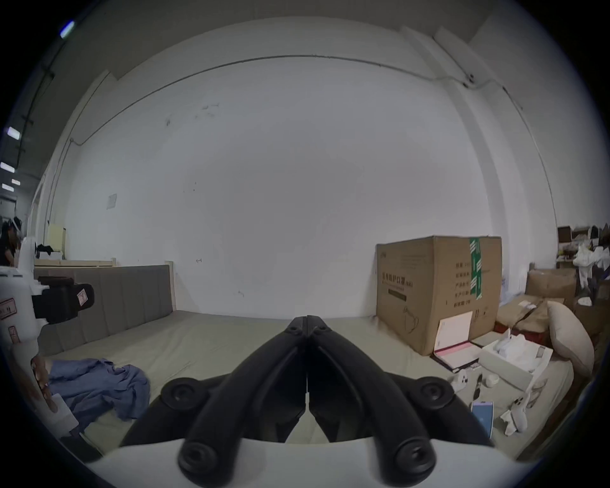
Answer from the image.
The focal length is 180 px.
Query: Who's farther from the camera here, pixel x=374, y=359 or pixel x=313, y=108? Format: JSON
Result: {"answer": "pixel x=313, y=108"}
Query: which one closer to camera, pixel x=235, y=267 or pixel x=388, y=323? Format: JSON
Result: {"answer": "pixel x=388, y=323"}
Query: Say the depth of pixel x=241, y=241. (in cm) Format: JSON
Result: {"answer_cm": 117.9}
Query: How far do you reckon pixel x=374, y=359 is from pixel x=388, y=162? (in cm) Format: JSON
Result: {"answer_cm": 132.0}
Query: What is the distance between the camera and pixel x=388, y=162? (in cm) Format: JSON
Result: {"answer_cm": 121.9}
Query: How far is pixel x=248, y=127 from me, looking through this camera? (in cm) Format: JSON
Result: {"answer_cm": 124.7}
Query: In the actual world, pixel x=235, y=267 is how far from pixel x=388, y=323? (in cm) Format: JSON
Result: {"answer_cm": 104.5}
